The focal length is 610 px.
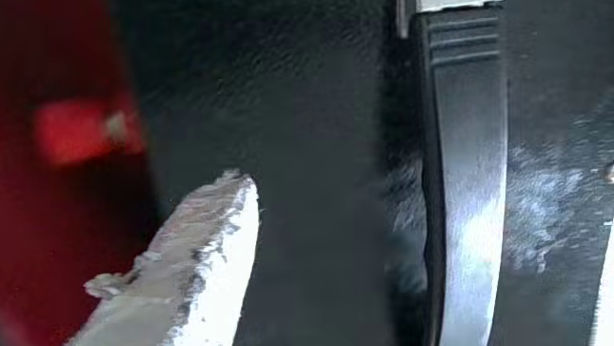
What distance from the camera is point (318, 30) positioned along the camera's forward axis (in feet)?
0.577

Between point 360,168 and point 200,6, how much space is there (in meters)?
0.065

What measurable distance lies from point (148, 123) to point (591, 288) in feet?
0.615

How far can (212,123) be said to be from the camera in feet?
0.583

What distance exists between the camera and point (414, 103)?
0.623 feet

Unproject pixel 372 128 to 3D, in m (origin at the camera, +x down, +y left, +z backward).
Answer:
(-0.013, -0.021, -0.190)

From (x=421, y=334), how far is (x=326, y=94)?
0.101m

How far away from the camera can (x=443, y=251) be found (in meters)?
0.193

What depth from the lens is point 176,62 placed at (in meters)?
0.170

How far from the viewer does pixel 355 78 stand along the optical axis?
0.601 feet

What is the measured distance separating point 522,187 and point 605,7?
65 mm

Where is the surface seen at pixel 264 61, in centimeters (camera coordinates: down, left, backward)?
(-3.0, 1.1, -17.5)

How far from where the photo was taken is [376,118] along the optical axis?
7.45 inches

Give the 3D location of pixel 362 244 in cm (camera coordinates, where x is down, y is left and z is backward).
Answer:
(2.4, -1.9, -20.5)

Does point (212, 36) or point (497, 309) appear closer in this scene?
point (212, 36)

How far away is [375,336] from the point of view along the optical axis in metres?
0.221

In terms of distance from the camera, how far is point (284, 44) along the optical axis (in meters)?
0.175

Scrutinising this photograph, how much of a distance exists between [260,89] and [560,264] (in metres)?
0.140

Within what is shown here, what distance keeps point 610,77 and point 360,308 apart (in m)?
0.119
